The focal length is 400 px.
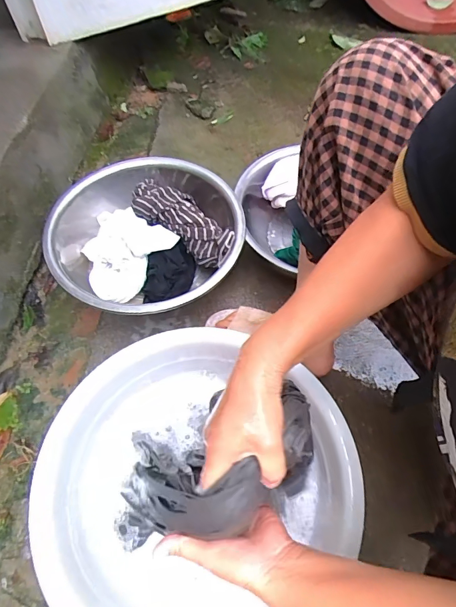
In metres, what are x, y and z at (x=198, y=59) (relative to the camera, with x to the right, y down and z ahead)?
(-0.097, -0.800, 1.301)

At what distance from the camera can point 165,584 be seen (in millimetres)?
502

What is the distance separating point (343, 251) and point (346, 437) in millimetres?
270

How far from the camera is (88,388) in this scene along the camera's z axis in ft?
1.811

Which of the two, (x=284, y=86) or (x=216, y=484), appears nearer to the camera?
(x=216, y=484)

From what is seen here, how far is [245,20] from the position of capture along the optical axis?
1.443m

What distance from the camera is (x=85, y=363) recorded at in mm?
753

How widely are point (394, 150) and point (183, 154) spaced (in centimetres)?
76.2

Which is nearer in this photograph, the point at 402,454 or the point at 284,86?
the point at 402,454

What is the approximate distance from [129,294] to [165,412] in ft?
0.902

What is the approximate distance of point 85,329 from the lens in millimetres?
796

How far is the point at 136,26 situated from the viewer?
106.1 cm

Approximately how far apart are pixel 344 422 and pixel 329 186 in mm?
295

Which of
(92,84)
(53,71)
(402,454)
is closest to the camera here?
(402,454)

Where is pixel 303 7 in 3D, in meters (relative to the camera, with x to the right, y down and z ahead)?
(0.278, -1.098, 1.472)

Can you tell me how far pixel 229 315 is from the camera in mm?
767

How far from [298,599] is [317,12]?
1781 millimetres

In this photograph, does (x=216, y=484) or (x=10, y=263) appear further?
(x=10, y=263)

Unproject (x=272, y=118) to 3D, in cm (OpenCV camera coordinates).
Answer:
(12.4, -52.0, 111.4)

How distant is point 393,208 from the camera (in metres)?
0.338

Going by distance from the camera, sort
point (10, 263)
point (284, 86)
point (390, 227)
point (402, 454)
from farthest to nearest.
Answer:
point (284, 86) → point (10, 263) → point (402, 454) → point (390, 227)

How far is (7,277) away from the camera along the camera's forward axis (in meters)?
0.777

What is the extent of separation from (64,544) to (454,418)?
0.455 metres
